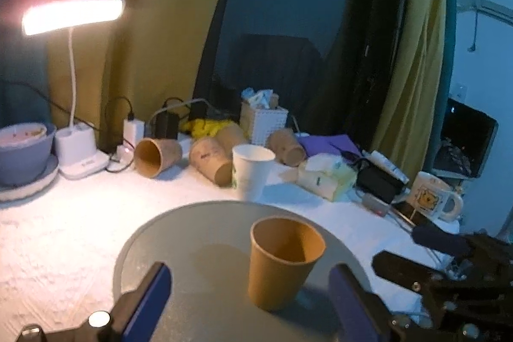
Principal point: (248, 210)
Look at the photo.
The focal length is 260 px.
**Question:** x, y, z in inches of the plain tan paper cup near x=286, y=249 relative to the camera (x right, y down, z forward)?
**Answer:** 1.6, 2.0, 10.7

